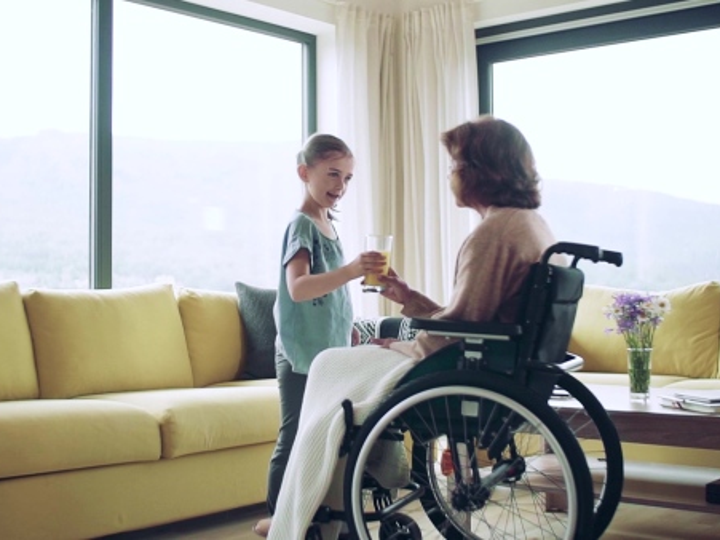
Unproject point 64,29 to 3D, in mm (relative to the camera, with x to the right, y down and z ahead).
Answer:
(-1200, -976, 4376)

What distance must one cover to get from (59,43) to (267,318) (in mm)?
1399

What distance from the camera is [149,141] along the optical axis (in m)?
4.69

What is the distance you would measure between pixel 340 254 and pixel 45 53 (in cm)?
209

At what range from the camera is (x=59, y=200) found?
4.32m

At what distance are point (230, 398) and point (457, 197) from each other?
4.59 feet

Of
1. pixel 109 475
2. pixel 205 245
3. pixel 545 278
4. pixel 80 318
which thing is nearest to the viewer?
pixel 545 278

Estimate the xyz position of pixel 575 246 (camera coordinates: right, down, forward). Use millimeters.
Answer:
(425, -46, 2154)

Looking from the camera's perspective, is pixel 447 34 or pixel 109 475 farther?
pixel 447 34

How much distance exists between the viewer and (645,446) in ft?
13.1

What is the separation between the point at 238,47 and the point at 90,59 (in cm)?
92

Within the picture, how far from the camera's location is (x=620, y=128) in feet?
16.8

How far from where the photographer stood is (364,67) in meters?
5.43

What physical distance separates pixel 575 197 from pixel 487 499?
10.7ft

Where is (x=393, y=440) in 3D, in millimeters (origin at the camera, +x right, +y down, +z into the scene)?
(69, 350, 2237)

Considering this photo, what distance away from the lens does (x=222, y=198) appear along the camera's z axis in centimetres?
503

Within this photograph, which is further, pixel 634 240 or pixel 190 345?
pixel 634 240

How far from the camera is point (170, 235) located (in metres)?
4.75

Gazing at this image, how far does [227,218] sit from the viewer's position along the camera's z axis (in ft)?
16.6

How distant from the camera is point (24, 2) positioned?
4.25 m

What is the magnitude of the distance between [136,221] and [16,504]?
1.92 metres

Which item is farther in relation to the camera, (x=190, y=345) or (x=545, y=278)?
(x=190, y=345)

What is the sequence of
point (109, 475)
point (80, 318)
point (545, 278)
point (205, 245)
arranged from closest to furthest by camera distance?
1. point (545, 278)
2. point (109, 475)
3. point (80, 318)
4. point (205, 245)
